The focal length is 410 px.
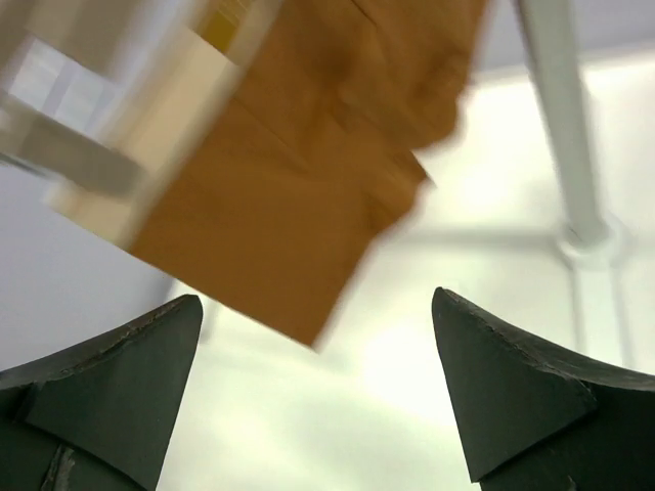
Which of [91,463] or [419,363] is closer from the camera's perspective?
[91,463]

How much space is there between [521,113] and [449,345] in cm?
44.0

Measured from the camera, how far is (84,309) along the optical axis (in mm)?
668

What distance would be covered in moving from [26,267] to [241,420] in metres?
0.398

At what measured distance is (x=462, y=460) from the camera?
0.374 meters

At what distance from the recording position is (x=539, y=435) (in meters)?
0.075

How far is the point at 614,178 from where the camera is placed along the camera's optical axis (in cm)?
39.5

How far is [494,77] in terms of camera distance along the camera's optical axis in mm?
519

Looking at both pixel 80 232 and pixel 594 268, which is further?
pixel 80 232

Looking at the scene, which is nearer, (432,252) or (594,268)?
(594,268)

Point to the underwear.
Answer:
(308, 184)

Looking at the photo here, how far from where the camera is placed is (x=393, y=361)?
0.449 m

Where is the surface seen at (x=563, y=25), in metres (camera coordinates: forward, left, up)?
(0.202, -0.118, 0.113)

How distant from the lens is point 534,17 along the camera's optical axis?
0.183 metres

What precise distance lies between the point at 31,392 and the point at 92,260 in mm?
704

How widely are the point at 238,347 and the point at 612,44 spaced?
1.967ft

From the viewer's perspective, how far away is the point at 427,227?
489 millimetres

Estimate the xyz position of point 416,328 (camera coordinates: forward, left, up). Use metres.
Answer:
(0.449, -0.096, -0.089)
